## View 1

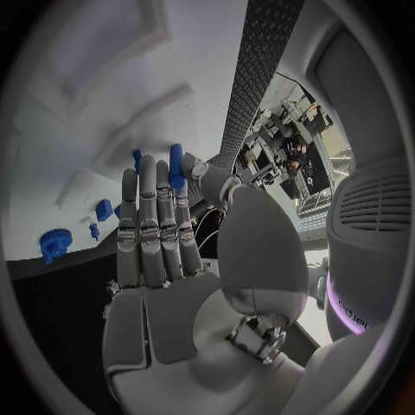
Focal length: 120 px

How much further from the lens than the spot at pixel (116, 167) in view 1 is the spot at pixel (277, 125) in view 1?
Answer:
About 1.81 meters further away.
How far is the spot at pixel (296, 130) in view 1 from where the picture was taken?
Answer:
Roughly 1.84 meters.
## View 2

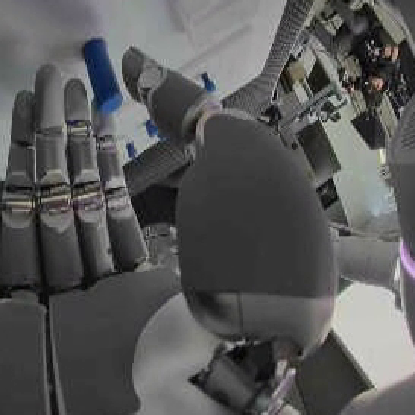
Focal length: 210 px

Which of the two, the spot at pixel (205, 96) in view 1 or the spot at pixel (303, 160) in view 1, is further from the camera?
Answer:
It's the spot at pixel (303, 160) in view 1.
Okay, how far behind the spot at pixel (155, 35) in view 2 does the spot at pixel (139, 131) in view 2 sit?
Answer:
About 0.14 meters.
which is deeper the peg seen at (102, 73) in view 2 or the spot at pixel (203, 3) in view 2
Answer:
the spot at pixel (203, 3) in view 2
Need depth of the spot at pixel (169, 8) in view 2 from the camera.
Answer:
Roughly 0.12 meters from the viewpoint.
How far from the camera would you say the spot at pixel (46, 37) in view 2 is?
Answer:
The depth is 0.07 meters.
